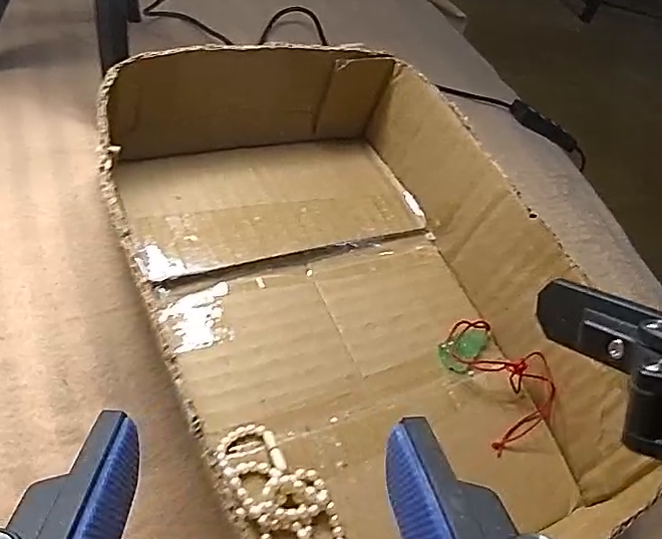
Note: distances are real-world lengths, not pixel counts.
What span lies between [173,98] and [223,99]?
2.8cm

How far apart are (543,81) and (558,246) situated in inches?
45.20

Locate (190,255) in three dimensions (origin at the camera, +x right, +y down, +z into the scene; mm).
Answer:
(-64, -7, 277)

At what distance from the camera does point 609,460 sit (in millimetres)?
249

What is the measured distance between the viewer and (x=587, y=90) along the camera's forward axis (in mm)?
1329

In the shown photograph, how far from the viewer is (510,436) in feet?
0.882

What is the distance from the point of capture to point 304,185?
33.0 centimetres

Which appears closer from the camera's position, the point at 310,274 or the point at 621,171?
the point at 310,274

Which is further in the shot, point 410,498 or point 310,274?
point 310,274

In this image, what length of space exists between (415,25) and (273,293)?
0.341 metres

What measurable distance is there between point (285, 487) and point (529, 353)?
138 mm

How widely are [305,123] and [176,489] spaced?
0.698ft

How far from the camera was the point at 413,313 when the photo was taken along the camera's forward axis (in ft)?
0.981

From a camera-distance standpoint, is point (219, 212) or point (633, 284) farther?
point (633, 284)

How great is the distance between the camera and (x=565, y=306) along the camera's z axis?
0.178m

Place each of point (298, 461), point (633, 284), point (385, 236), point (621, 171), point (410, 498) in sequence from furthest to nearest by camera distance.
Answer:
1. point (621, 171)
2. point (633, 284)
3. point (385, 236)
4. point (298, 461)
5. point (410, 498)

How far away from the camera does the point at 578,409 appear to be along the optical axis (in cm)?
26.4

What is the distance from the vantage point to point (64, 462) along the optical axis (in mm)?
210

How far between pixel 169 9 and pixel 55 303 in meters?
0.266

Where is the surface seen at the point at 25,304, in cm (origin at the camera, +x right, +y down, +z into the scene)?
(-13.1, 1.5, 24.4)

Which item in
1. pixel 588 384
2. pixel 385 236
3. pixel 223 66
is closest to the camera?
pixel 588 384

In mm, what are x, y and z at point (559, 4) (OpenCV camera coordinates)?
(701, -783, 1649)

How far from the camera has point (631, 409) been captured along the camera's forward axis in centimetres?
12.5
